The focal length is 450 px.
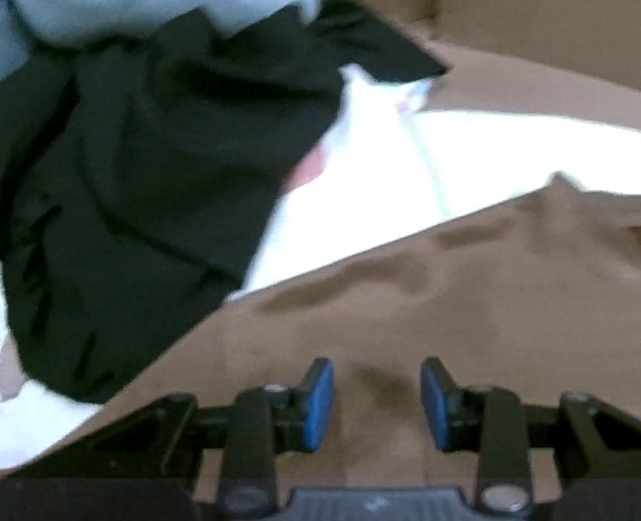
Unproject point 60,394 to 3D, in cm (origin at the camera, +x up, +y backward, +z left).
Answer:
(-7.7, -21.6, 15.5)

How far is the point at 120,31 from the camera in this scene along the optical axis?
0.23 m

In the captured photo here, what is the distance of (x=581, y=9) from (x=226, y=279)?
0.39m

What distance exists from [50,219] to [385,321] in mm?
203

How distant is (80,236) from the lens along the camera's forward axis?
8.30 inches

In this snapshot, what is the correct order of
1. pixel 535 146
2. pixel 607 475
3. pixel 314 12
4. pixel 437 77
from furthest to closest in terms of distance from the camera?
pixel 437 77 > pixel 314 12 > pixel 535 146 > pixel 607 475

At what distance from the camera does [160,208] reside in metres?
0.20

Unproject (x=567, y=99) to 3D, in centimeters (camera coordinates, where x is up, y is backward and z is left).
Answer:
(14.8, -33.2, -21.9)

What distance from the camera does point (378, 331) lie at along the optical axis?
7.51 inches

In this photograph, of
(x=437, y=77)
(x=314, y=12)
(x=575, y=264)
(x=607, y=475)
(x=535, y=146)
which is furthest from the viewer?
(x=437, y=77)

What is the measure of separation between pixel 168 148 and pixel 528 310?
188 mm

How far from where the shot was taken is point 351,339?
0.19 m

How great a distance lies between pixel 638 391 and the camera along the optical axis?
153mm

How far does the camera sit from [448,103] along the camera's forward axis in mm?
350

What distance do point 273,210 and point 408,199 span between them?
2.96 inches

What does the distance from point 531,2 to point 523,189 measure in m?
0.24

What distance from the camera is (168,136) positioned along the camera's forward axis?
0.20m

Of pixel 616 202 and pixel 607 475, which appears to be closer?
pixel 607 475

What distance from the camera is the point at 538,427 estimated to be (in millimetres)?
85

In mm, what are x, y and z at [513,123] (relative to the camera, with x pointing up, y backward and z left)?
(97, -276, -133)

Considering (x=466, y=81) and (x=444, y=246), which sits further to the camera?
(x=466, y=81)

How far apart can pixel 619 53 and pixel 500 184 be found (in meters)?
0.24
